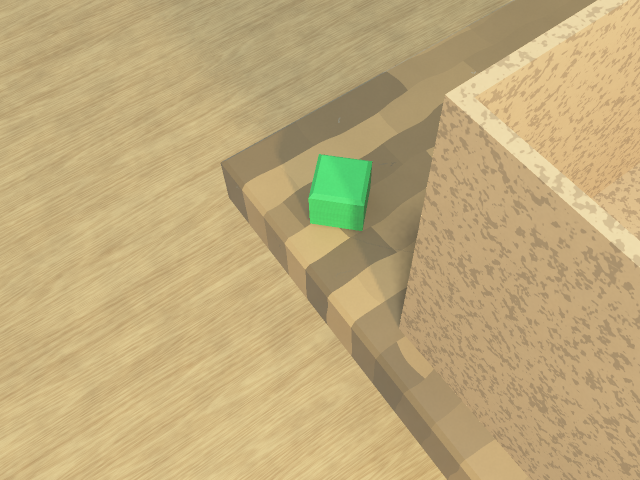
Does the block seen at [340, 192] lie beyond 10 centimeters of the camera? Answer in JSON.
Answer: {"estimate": true}
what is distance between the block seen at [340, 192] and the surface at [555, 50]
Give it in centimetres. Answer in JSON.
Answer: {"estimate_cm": 11.2}
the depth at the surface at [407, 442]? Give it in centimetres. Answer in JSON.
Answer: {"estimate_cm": 107.4}
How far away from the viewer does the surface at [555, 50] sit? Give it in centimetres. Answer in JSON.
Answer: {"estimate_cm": 14.7}
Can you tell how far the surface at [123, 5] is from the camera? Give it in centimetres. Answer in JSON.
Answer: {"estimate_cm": 159.1}
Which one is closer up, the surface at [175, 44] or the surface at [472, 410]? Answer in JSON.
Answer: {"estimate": "surface at [472, 410]"}
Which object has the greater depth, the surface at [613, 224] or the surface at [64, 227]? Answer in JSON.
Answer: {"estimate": "surface at [64, 227]"}
